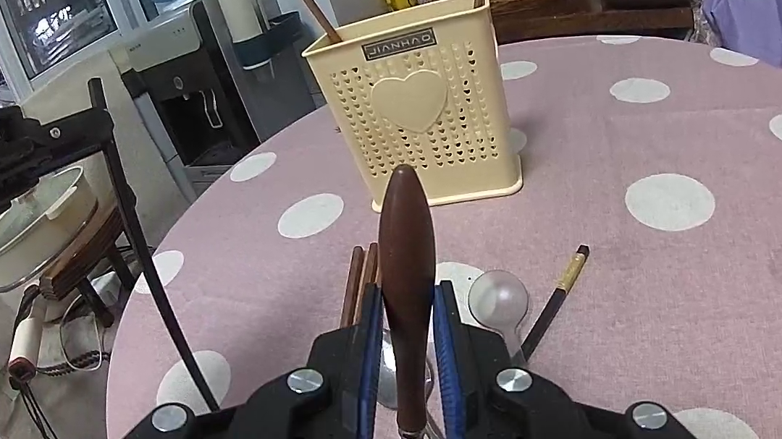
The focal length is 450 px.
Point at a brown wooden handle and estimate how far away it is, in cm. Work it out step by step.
Pixel: (405, 222)
Opposite edges: (384, 299), (431, 299)
Size in pixels = 431 - 384 = 47 px
True size ~ 1.2 cm
Depth = focal length * true size / size in pixels = 450 * 1.2 / 47 = 11.5 cm
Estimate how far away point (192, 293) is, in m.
0.38
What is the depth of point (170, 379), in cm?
28.6
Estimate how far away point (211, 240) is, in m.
0.45
